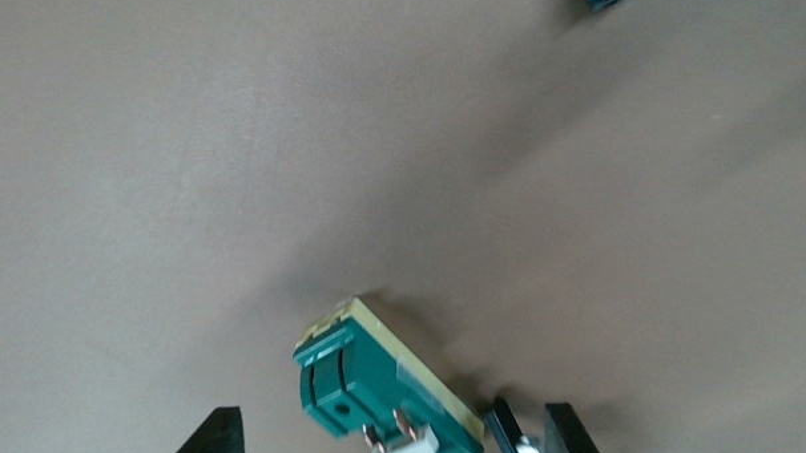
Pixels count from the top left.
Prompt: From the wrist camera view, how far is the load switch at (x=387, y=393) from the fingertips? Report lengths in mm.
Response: Around 107 mm, I'd say.

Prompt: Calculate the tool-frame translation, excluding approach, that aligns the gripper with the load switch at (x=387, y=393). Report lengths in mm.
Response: Go 10 mm left and 39 mm down.

